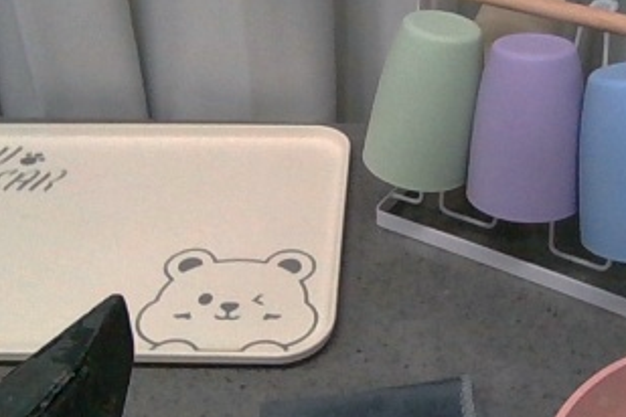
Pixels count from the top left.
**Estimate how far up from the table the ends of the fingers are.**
The drop is 30.1 cm.

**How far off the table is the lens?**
The camera is at 37.2 cm.

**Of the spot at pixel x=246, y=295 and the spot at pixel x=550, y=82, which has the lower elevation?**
The spot at pixel x=246, y=295 is lower.

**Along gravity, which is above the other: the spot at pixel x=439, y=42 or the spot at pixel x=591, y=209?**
The spot at pixel x=439, y=42 is higher.

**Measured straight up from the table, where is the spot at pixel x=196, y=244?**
It's 0.0 cm up.

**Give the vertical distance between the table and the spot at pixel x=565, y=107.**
Its height is 13.5 cm.

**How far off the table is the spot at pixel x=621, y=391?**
Its height is 8.7 cm.

